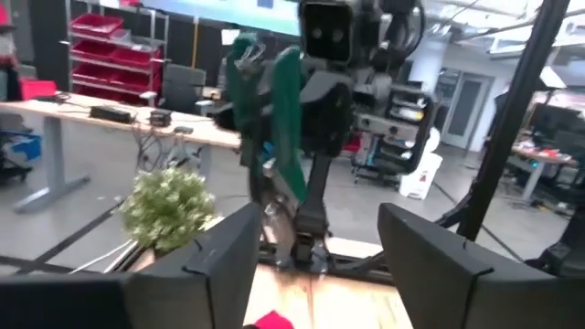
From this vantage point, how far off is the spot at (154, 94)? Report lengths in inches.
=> Roughly 136 in
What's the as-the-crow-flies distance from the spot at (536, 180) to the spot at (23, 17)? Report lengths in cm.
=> Roughly 800 cm
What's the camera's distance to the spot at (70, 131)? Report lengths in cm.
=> Roughly 390 cm
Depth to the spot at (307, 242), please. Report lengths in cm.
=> Roughly 70 cm
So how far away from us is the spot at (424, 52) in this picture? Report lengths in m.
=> Roughly 4.74 m
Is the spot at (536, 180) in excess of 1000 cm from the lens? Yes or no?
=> No
